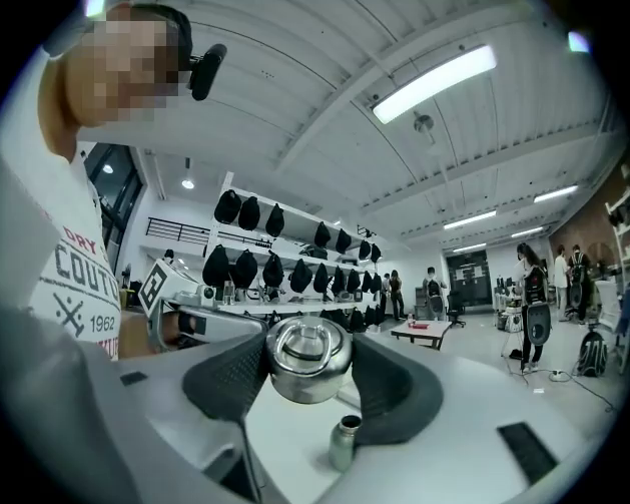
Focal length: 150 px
Euclidean distance the spot at pixel (296,223) to the spot at pixel (418,244) (m): 4.88
spatial distance the spot at pixel (323,192) to the spot at pixel (256,162) (m): 1.21
sensor-to-spot at pixel (179,277) distance (m): 0.15
true distance the spot at pixel (350,147) to the spot at pixel (179,277) (m): 2.17
